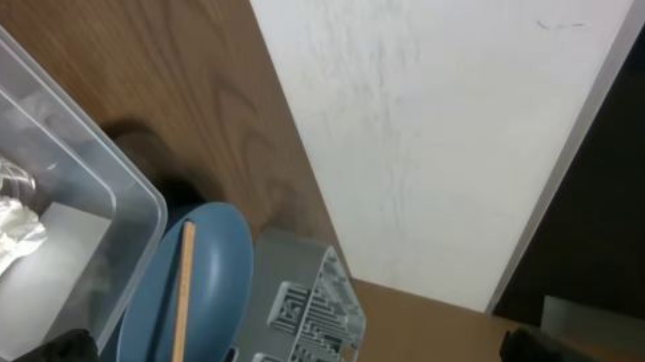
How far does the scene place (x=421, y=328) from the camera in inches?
44.24

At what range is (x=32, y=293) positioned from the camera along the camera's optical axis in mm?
235

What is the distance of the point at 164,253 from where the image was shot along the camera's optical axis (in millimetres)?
401

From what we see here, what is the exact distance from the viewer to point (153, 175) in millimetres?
376

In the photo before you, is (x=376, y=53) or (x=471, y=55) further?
(x=376, y=53)

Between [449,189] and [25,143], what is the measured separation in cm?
58.6

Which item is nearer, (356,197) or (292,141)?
(292,141)

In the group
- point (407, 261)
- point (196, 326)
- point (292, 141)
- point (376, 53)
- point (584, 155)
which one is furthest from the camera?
point (407, 261)

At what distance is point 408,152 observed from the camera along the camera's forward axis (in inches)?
25.08

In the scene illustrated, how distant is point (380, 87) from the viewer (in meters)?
0.539

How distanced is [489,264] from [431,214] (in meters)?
0.208

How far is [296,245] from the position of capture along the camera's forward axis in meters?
0.591

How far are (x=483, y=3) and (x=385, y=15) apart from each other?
0.092 meters

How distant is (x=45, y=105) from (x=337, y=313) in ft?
2.346

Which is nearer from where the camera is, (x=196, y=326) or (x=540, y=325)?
(x=196, y=326)

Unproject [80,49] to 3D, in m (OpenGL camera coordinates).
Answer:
(-0.166, 0.090, -0.290)

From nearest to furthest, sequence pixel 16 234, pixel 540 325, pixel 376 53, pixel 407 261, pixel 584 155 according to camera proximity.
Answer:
pixel 16 234
pixel 376 53
pixel 584 155
pixel 407 261
pixel 540 325

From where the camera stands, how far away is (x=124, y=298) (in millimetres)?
234

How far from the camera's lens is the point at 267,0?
0.473m

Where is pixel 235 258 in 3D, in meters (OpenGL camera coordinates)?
(-0.098, -0.087, -0.476)

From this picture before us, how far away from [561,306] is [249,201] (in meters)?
0.897

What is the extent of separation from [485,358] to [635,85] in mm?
814

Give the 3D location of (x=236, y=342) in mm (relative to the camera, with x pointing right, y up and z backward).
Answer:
(-109, -205, -534)
